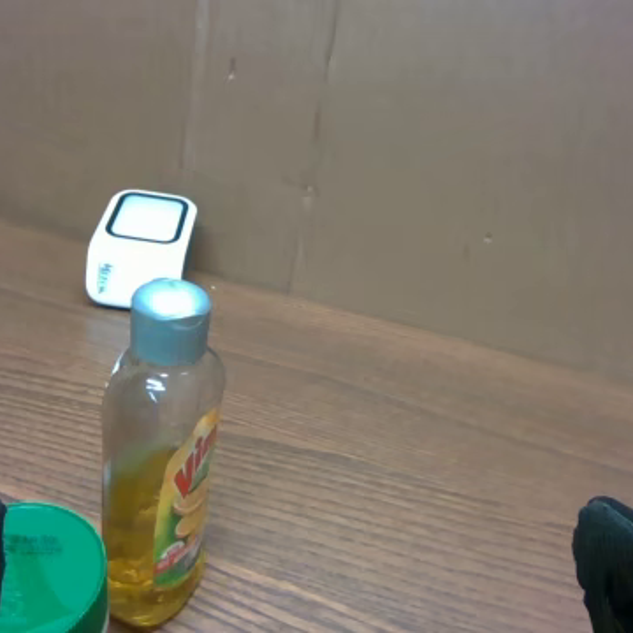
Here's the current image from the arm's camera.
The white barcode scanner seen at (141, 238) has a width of 4 in.
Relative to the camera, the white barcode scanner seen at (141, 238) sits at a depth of 22 in.
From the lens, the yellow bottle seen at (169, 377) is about 9 in away.
